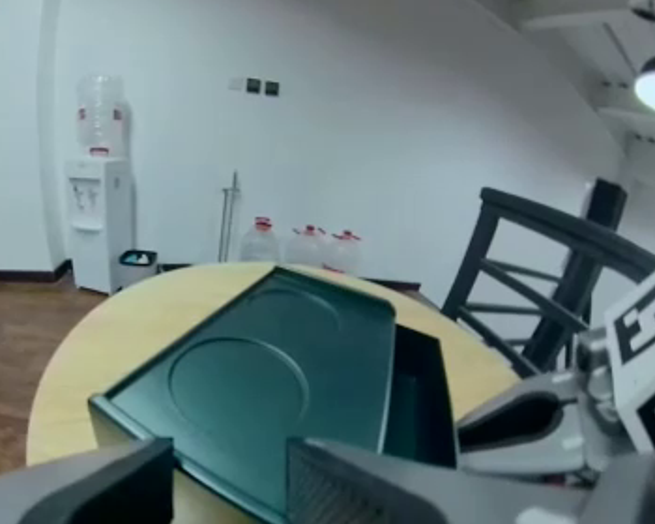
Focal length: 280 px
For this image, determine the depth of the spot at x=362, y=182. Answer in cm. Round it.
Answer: 205cm.
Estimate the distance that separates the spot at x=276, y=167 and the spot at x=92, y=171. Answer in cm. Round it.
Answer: 108cm.
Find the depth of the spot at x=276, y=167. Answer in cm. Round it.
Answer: 178cm.
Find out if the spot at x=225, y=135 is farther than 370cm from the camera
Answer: Nope.
